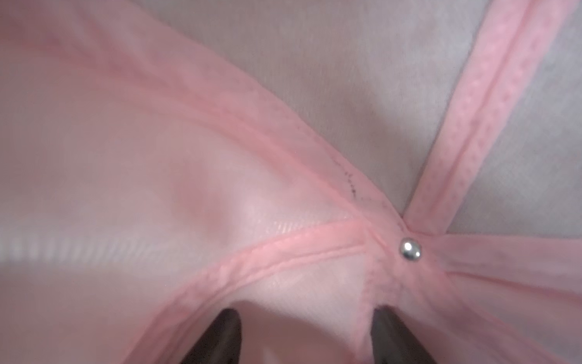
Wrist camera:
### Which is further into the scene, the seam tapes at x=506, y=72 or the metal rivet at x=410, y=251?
The metal rivet.

